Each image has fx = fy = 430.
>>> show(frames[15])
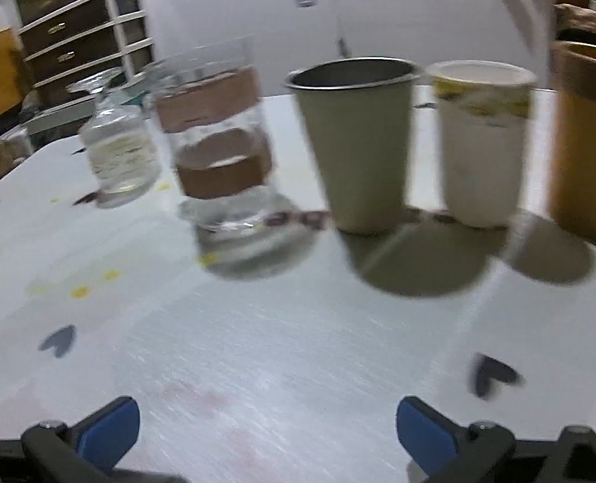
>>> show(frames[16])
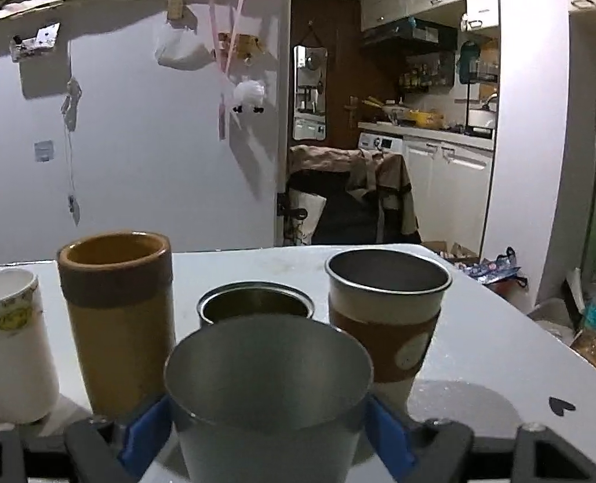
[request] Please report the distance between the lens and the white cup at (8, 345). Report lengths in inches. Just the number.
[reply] 8.4
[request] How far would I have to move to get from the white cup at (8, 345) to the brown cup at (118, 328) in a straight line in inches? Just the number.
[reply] 3.0
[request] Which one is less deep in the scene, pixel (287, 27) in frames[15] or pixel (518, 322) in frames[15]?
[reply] pixel (518, 322) in frames[15]
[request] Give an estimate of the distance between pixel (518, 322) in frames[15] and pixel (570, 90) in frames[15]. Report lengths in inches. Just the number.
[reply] 5.6
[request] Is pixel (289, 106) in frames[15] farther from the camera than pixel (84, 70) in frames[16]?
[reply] Nope
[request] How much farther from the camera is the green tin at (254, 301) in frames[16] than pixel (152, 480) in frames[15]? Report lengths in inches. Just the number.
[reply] 4.9
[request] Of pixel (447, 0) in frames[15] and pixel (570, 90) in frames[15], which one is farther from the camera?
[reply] pixel (447, 0) in frames[15]
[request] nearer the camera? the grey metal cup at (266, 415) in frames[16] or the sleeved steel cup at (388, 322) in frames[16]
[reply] grey metal cup
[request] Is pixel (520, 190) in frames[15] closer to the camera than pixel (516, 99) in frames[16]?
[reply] Yep
